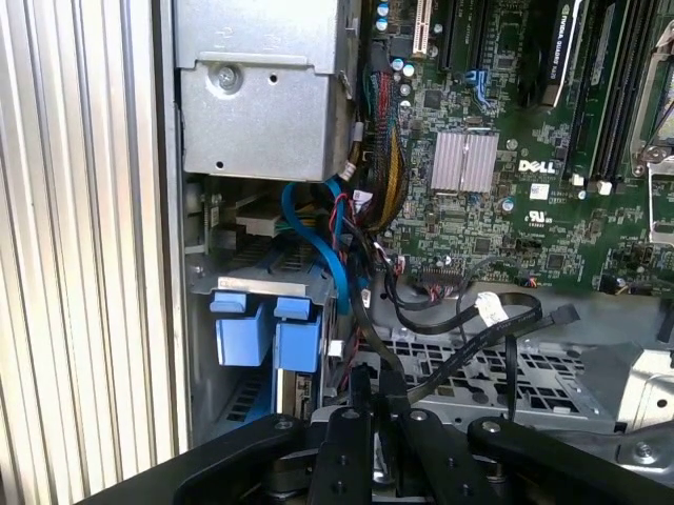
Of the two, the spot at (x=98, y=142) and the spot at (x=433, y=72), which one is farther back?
the spot at (x=98, y=142)
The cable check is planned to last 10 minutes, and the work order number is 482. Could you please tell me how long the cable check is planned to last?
The cable check is planned to last 10 minutes.
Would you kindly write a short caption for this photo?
A black gripper reaches into an open desktop computer filled with cables and circuitry.
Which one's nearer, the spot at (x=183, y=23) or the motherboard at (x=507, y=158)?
the spot at (x=183, y=23)
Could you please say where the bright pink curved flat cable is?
It's blue, and just below the large metal box.
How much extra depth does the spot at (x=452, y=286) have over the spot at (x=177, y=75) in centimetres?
15.9 cm
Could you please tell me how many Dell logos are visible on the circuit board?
There is one Dell logo visible on the circuit board.
